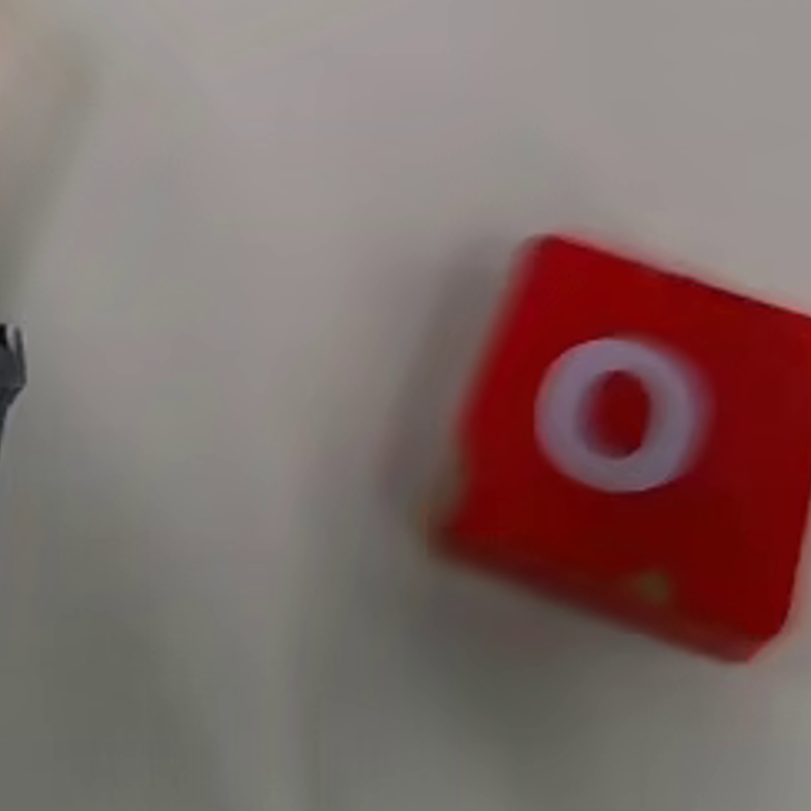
How about the red block near column 645, row 412, does it exceed 7.6 cm across? Format: JSON
Answer: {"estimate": false}
How far into the scene is the red block near column 645, row 412, counting from the camera (cm)? Format: JSON
Answer: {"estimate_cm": 11.9}
